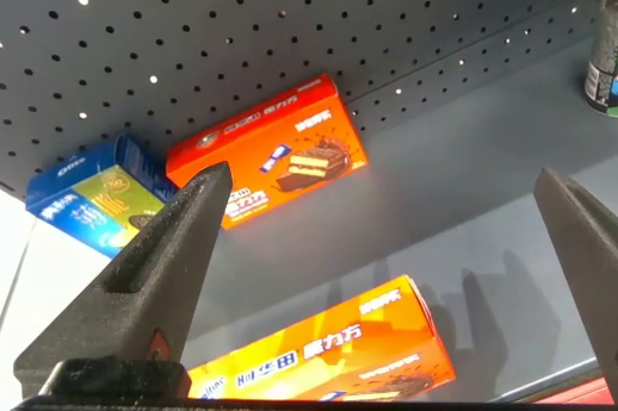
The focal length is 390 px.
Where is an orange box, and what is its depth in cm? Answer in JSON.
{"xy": [289, 144], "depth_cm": 38.4}
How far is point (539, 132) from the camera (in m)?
0.38
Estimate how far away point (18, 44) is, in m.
0.30
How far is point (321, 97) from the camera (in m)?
0.36
